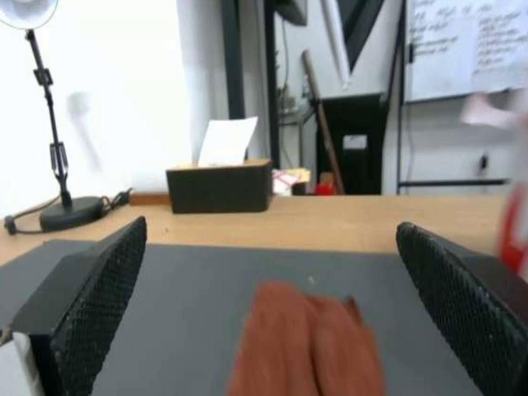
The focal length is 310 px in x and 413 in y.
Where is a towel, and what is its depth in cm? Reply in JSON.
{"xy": [307, 363], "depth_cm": 26.5}
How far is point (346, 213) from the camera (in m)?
0.593
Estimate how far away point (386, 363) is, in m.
0.268
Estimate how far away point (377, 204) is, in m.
0.607
